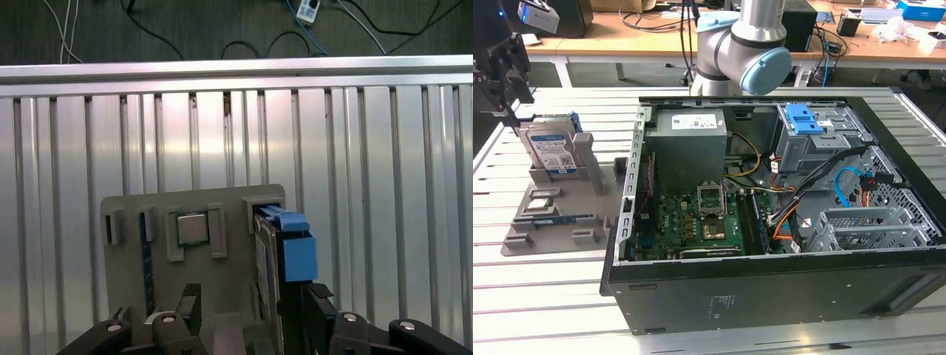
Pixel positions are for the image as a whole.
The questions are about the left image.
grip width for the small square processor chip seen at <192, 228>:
0.031m.
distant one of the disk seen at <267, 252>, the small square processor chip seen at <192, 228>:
The small square processor chip.
